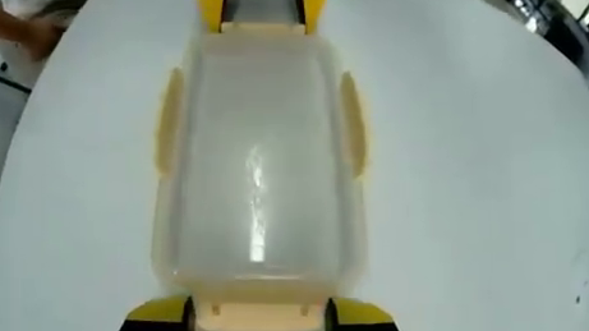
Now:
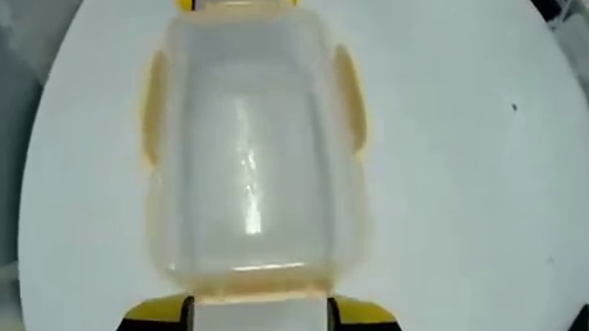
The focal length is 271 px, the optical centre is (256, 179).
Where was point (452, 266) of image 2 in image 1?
out of view
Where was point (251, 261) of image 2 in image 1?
moved
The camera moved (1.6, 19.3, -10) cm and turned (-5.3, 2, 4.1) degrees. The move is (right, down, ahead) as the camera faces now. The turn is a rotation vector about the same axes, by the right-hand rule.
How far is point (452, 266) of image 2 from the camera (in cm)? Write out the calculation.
In image 1: out of view, so can't triangulate
Depth by eye ≈ 17.7 cm
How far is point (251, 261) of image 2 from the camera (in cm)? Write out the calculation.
In image 1: it moved, so can't triangulate
Depth by eye ≈ 16.1 cm
